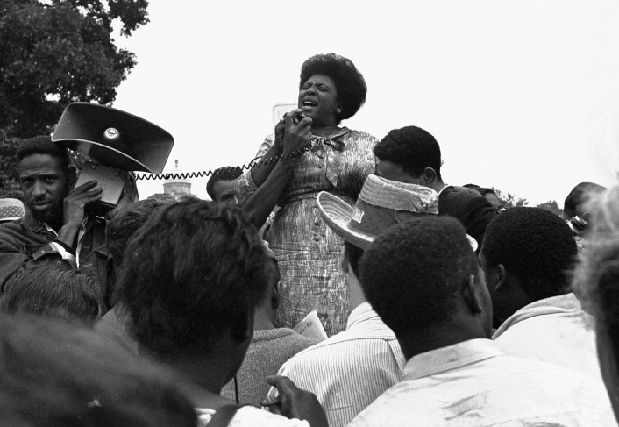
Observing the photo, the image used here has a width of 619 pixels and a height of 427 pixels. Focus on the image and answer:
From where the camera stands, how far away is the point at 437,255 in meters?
2.43

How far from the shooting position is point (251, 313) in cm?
214

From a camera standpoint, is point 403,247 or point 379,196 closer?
point 403,247

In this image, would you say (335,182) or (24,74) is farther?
(24,74)

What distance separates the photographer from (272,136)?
15.3 ft

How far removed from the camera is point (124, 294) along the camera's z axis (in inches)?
85.6

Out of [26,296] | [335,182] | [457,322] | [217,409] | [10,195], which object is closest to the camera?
[217,409]

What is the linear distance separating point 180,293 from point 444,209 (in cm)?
264

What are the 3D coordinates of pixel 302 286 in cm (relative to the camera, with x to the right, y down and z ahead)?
(-4, 36, 420)

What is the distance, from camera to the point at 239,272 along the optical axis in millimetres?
2128

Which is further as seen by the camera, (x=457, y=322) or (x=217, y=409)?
(x=457, y=322)

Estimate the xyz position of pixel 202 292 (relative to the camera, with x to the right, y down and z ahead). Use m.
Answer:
(-0.26, 0.19, 2.07)

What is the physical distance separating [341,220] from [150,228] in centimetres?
160

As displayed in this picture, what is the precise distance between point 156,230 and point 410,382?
0.82 metres

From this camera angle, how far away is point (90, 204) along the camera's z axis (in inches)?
168

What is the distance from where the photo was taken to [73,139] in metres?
4.26

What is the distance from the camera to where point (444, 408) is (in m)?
2.24

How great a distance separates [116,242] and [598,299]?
241 centimetres

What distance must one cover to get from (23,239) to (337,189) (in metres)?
1.61

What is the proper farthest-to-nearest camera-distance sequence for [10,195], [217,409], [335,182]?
1. [10,195]
2. [335,182]
3. [217,409]

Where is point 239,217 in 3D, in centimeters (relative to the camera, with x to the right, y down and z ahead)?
(-19, 1, 225)

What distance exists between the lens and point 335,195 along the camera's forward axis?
4203mm

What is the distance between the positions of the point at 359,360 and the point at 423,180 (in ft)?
6.86
